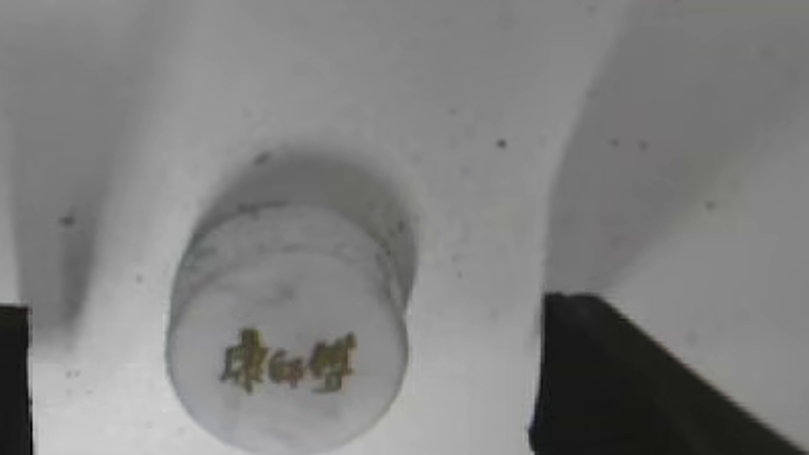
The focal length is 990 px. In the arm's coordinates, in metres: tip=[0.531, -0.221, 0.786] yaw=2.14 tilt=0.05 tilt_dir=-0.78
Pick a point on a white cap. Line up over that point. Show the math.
White cap: pixel (285, 344)
Going straight down, the gripper lands at: (288, 373)
Error right in the image ~ 0.000 m
Error up in the image ~ 0.009 m
Image right, in the arm's axes = (cos(yaw), sin(yaw)) = (cos(2.14), sin(2.14)) = (-0.539, 0.842)
Image up, in the arm's axes = (-sin(yaw), cos(yaw)) = (-0.842, -0.539)
Move = error right * image right + error up * image up = 0.000 * (-0.539, 0.842) + 0.009 * (-0.842, -0.539) = (-0.008, -0.005) m
Goal = tip + move = (0.531, -0.221) + (-0.008, -0.005) = (0.523, -0.226) m
Length of the move = sqrt((-0.008)**2 + (-0.005)**2) = 0.009 m
Lined up already (within 0.02 m)? 0.009 < 0.02, so yes
